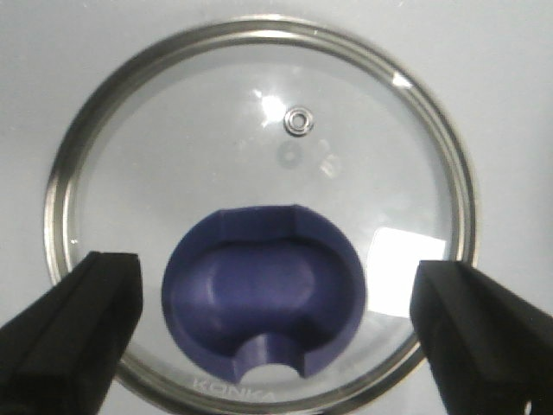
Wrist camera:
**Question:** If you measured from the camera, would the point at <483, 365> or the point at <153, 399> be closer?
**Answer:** The point at <483, 365>

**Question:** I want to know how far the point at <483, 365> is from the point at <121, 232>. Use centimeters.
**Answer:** 14.6 cm

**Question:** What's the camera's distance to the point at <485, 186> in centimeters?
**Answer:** 17.9 cm

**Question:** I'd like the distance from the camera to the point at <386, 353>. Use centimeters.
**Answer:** 19.2 cm

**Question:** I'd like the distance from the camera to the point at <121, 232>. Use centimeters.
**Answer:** 17.8 cm

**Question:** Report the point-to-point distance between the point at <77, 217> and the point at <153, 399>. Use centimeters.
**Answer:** 8.4 cm

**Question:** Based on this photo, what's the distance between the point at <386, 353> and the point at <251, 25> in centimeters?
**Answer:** 15.1 cm

